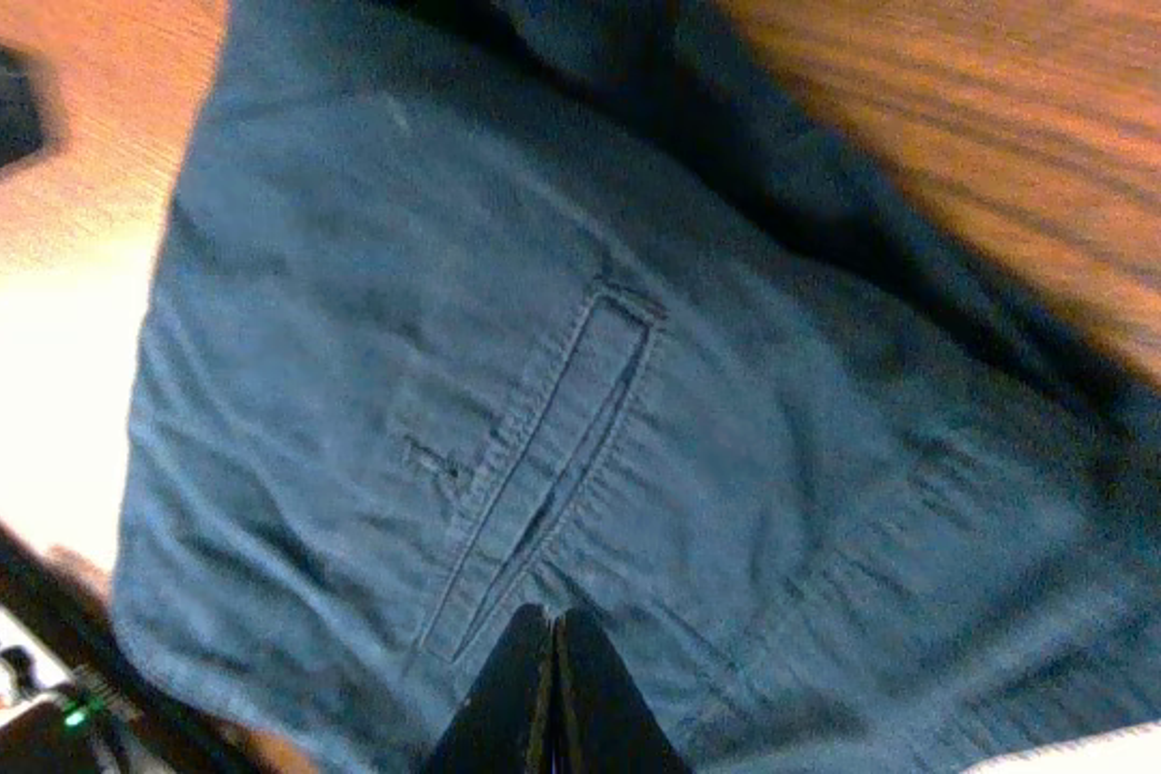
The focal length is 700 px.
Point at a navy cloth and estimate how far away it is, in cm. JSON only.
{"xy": [605, 271], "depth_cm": 15.9}
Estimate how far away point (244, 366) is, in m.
0.232
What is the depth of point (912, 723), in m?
0.152
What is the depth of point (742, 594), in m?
0.164
